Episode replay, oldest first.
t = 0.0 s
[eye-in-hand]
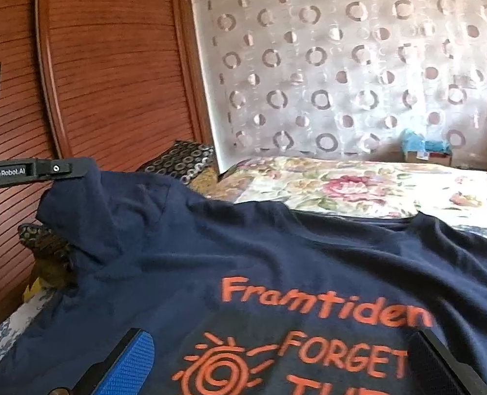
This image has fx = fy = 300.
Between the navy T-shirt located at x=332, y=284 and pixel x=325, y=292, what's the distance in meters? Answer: 0.013 m
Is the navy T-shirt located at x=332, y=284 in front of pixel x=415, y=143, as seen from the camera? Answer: Yes
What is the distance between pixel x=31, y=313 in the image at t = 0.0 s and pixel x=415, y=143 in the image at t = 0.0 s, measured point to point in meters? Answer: 2.022 m
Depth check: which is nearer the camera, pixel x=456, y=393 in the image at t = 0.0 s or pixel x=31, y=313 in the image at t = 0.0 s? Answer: Pixel x=456, y=393 in the image at t = 0.0 s
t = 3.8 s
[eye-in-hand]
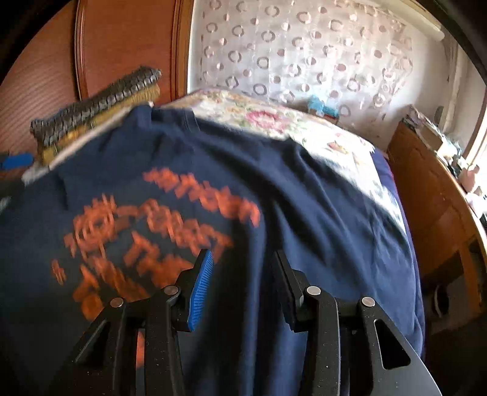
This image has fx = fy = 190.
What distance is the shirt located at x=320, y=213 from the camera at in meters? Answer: 0.180 m
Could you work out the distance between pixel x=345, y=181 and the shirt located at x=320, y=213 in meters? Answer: 0.091 m
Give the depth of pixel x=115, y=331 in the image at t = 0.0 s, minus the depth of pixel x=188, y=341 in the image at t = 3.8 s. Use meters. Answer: 0.174 m
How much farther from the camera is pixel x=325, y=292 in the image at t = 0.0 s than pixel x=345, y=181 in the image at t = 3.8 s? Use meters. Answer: 0.044 m
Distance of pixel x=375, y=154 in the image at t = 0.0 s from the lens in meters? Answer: 1.964 m
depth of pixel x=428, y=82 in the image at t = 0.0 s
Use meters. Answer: 1.608 m
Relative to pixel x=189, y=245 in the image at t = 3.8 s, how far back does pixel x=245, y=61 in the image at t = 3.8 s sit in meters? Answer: 1.385 m
